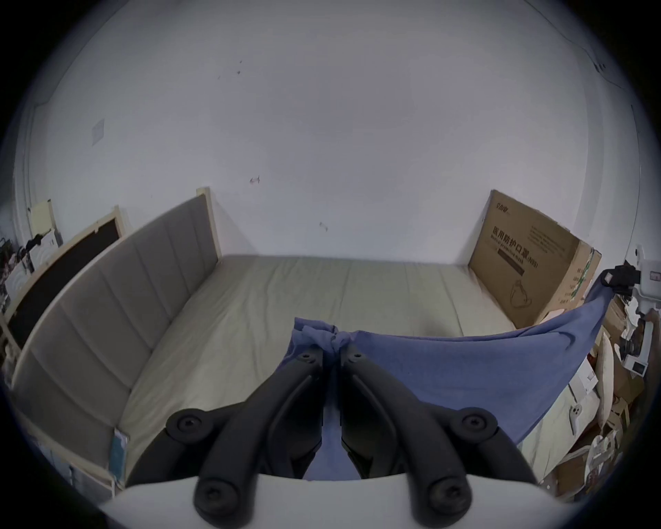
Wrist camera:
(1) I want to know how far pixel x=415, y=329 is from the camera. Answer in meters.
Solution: 0.629 m
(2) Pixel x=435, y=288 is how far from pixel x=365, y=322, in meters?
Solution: 0.423 m
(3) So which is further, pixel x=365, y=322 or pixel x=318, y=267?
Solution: pixel x=318, y=267
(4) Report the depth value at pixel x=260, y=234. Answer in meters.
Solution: 0.953 m
